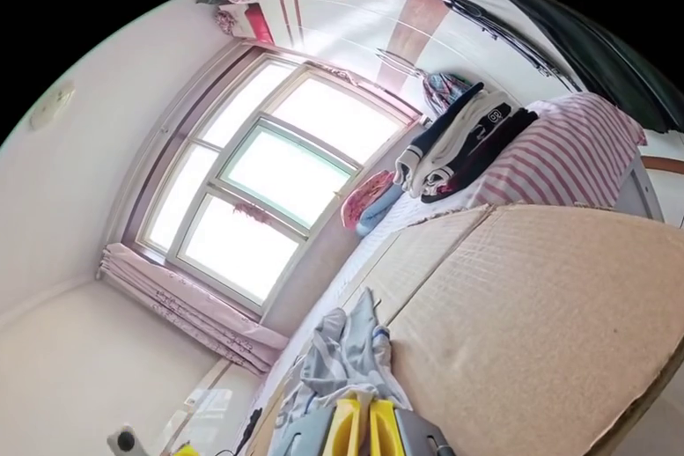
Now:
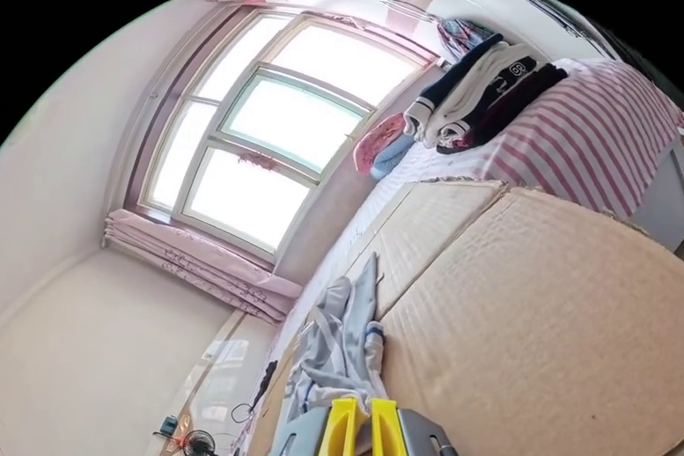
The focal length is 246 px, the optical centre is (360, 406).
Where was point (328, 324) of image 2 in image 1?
[326, 345]
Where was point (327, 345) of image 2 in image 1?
[326, 364]
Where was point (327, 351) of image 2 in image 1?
[326, 369]
